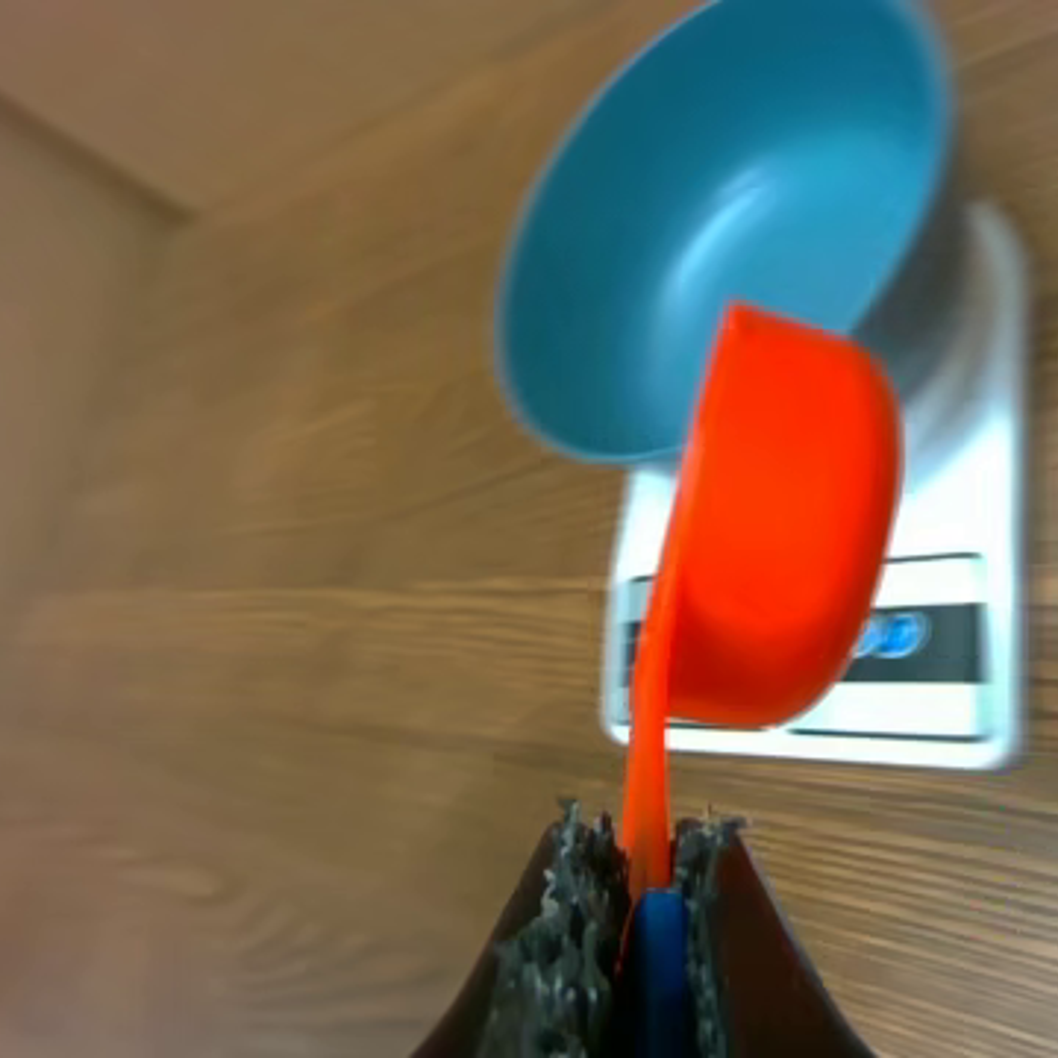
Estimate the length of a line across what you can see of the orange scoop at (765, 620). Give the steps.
True size: about 2.7 cm
Endpoints: (653, 593), (853, 641)
Size in the image = sqrt((853 - 653)^2 + (641 - 593)^2) = 206 px
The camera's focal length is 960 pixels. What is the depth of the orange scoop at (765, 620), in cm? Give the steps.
Distance from the camera = focal length * true size / size in the image = 960 * 2.7 / 206 = 12.6 cm
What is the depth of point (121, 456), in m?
0.798
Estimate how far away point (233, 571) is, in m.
0.610
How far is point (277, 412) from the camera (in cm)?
64.8
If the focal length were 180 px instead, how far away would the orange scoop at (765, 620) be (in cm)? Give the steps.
Distance from the camera = focal length * true size / size in the image = 180 * 2.7 / 206 = 2.4 cm
